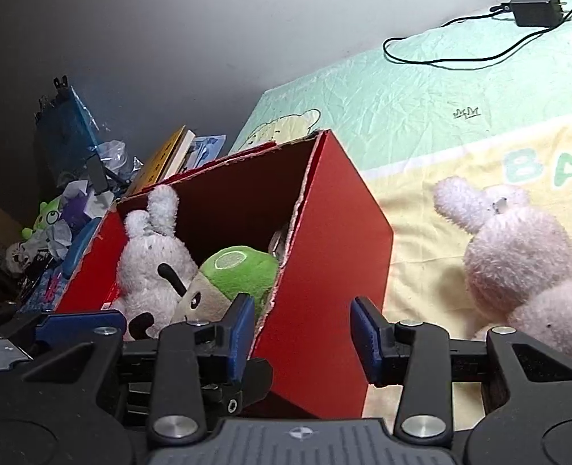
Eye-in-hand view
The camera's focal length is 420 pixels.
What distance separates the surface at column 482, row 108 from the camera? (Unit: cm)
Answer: 41.6 cm
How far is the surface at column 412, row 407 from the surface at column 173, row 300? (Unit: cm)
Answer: 33.8 cm
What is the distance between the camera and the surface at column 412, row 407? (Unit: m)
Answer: 0.064 m
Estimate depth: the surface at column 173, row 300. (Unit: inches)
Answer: 14.8 in
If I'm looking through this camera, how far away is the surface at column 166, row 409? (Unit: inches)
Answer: 2.5 in
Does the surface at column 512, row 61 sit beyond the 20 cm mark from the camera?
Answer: yes
